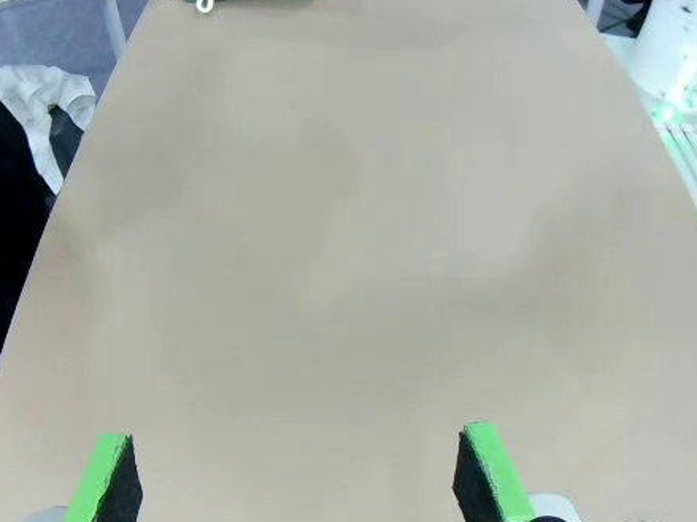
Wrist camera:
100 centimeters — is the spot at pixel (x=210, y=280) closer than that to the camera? yes
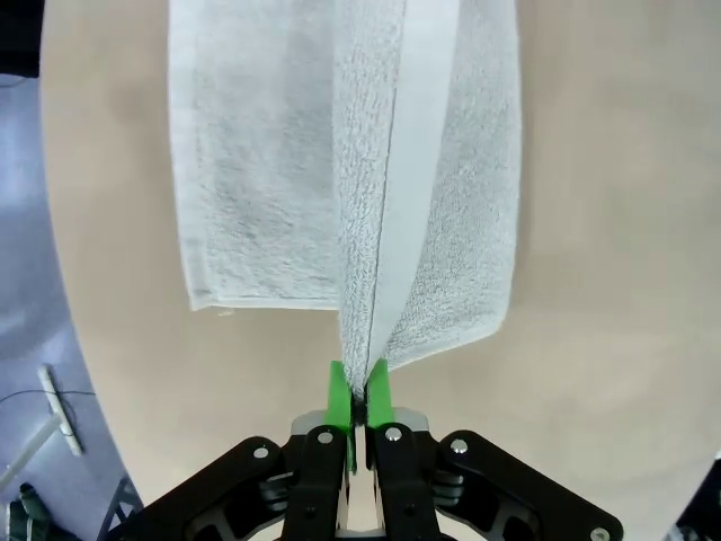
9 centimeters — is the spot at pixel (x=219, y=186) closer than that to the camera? no
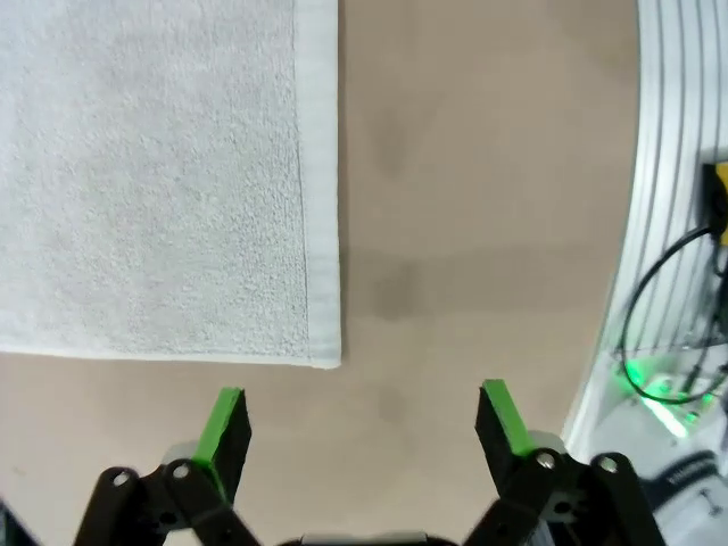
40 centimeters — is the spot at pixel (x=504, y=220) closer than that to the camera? yes
